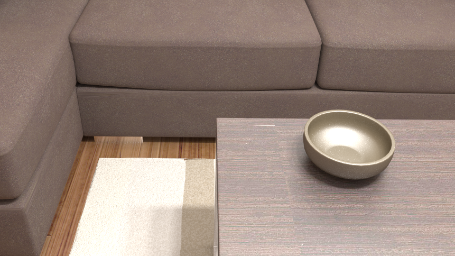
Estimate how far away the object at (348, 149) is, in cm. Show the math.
Opposite edges: (303, 144), (395, 144)
Physical size ≈ 23.0 cm
Apparent size = 395 - 303 = 92 px
Focal length ≈ 470 px
Depth = focal length × physical size / apparent size = 470 × 23.0 / 92 = 117.5 cm
